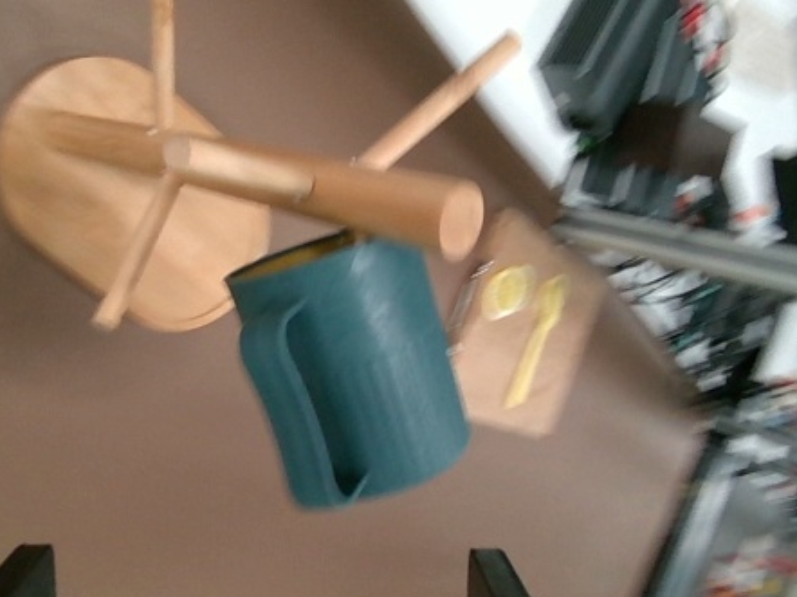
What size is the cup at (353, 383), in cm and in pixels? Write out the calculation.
Real span: about 9.8 cm
Edges: (313, 242), (386, 494)
Span in pixels = sqrt((386 - 313)^2 + (494 - 242)^2) = 262 px
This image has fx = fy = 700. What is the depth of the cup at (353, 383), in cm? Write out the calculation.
Depth = focal length * real span / span in pixels = 700 * 9.8 / 262 = 26.2 cm
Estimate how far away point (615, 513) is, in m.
1.382
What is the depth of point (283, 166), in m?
0.257
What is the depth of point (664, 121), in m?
0.790
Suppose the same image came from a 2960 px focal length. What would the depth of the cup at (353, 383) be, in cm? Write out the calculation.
Depth = focal length * real span / span in pixels = 2960 * 9.8 / 262 = 110.7 cm
